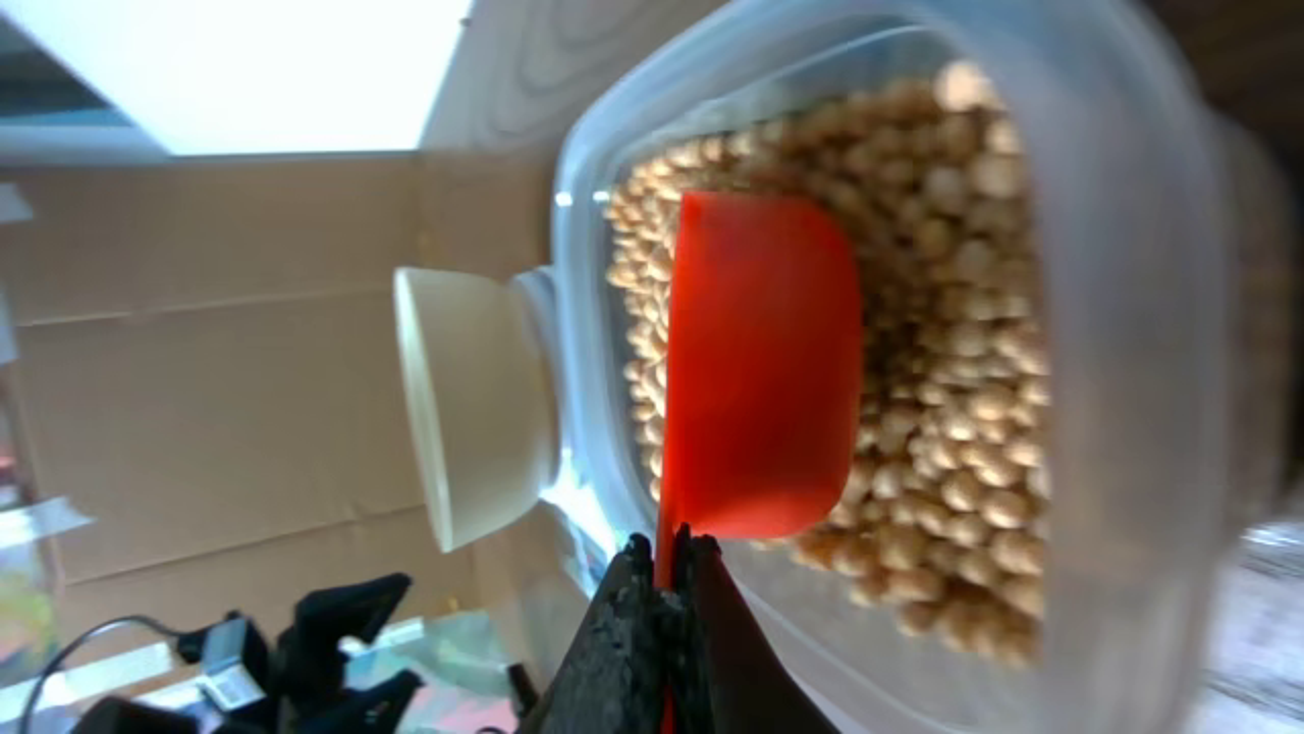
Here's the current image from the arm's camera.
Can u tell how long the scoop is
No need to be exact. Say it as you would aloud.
Six centimetres.
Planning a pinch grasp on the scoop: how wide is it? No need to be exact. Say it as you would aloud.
Three centimetres.
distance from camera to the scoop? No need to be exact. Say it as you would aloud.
Ten centimetres.
